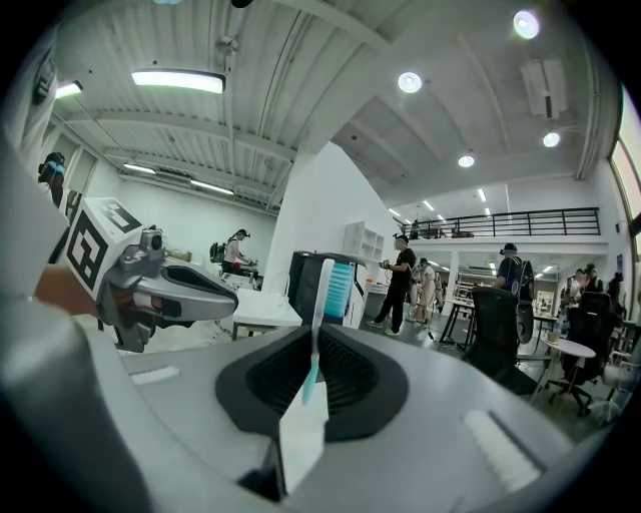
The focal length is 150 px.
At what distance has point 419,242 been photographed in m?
5.319

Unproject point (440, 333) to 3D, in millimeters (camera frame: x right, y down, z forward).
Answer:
(2426, 1611, 2348)

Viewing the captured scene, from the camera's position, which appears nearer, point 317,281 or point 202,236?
point 317,281

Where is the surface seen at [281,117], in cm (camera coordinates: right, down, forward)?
(-45.2, -167.0, 149.6)

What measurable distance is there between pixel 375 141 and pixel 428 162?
228.8 cm

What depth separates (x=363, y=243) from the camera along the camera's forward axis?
3.069 meters

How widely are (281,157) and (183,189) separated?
418.0 centimetres

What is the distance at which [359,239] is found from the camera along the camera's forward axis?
9.367 ft

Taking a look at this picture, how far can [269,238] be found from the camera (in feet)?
16.832

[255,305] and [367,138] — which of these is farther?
[367,138]

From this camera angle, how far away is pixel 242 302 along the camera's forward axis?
1138 millimetres

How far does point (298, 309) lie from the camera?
1.552m

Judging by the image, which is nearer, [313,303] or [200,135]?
[313,303]

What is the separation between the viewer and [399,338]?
206.2 centimetres

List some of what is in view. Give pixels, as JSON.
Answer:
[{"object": "toothbrush", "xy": [323, 301]}]

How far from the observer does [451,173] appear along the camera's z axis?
4261 mm

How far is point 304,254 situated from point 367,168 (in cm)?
633.5

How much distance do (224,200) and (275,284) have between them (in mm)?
4186
